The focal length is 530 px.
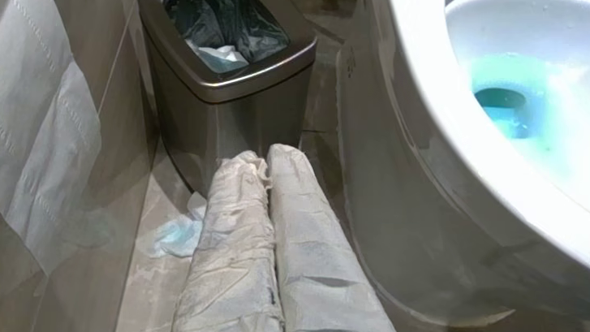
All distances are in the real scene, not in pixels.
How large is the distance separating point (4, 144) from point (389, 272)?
63.4cm

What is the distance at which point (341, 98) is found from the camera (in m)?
0.977

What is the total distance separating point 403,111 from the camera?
0.500 metres

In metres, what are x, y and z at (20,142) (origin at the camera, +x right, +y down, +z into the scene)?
(-0.125, -0.011, 0.226)

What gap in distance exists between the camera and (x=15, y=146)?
22.2 cm

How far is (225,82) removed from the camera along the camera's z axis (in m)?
0.616

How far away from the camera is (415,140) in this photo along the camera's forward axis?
0.486 m

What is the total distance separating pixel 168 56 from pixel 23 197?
45.4 cm

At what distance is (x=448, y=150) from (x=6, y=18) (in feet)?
1.116

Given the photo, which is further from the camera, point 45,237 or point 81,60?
point 81,60

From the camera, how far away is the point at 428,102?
1.531 ft

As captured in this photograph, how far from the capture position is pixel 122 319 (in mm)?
739

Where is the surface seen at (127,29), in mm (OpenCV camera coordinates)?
(-224, -182, 687)

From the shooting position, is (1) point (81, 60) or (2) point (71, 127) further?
(1) point (81, 60)

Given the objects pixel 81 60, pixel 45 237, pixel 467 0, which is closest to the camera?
pixel 45 237

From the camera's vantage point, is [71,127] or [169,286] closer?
[71,127]

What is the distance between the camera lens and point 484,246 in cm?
46.3

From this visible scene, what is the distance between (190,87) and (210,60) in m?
0.072

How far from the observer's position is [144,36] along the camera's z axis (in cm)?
71.4

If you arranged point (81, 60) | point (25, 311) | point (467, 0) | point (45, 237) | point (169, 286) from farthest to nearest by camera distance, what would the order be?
1. point (169, 286)
2. point (467, 0)
3. point (81, 60)
4. point (25, 311)
5. point (45, 237)

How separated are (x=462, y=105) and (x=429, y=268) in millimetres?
269

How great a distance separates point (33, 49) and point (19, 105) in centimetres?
2.7

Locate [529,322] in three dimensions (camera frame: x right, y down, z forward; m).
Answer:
(0.331, 0.225, 0.802)
